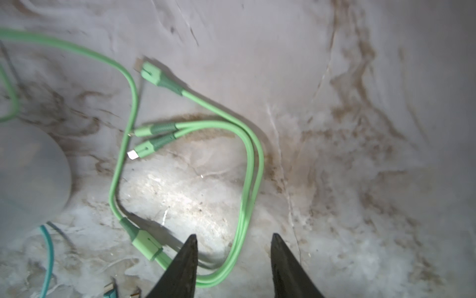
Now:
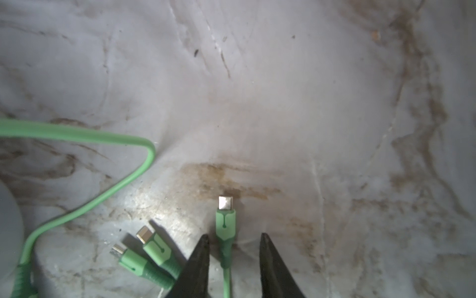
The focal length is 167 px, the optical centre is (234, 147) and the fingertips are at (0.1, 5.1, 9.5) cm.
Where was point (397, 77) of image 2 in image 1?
[329, 26]
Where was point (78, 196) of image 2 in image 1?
[103, 147]
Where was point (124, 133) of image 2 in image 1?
[128, 98]
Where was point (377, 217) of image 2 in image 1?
[323, 144]
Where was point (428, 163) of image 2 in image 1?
[362, 95]
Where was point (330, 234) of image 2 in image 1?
[287, 161]
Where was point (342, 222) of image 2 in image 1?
[295, 151]
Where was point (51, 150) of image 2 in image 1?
[82, 115]
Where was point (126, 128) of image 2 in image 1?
[129, 94]
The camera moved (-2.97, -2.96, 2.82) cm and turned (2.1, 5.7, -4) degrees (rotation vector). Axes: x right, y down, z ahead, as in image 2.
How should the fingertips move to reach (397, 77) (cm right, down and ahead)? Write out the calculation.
Match in image 1: (329, 26)
Lens distortion: small
With the camera's turn undone = (329, 26) rotated by (-2.1, -5.7, 4) degrees = (313, 47)
Disparity in x = 313 - 397 = -84 px
Pixels from centre = 313 - 234 = 79 px
Depth = (focal length · move right - pixels from centre · move ahead) / disparity = (167 · (-2.97) - 79 · 2.82) / (-84) = (-495.99 - 222.78) / (-84) = -718.77 / (-84) = 8.6 cm
Right of the camera ≈ 8.4 cm
Down from the camera ≈ -3.4 cm
From the fingertips = (right, down, depth) - fingertips = (8.4, -3.4, 8.6) - (0.1, 5.1, 9.5) = (8.3, -8.5, -0.9) cm
If I closed now, would that point be between the fingertips? no
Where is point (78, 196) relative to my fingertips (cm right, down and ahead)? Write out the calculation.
Match in image 1: (103, 147)
Lens distortion: small
With the camera's turn undone = (103, 147) rotated by (-2.1, -5.7, 4) degrees = (74, 143)
Disparity in y = 143 - 196 = -53 px
Pixels from centre = 143 - 147 = -4 px
Depth = (focal length · move down - pixels from centre · move ahead) / disparity = (167 · (-2.96) - (-4) · 2.82) / (-53) = (-494.32 - (-11.28)) / (-53) = -483.04 / (-53) = 9.1 cm
Right of the camera ≈ -8.5 cm
Down from the camera ≈ 2.5 cm
From the fingertips = (right, down, depth) - fingertips = (-8.5, 2.5, 9.1) - (0.1, 5.1, 9.5) = (-8.6, -2.6, -0.4) cm
If I closed now, would that point be between the fingertips? no
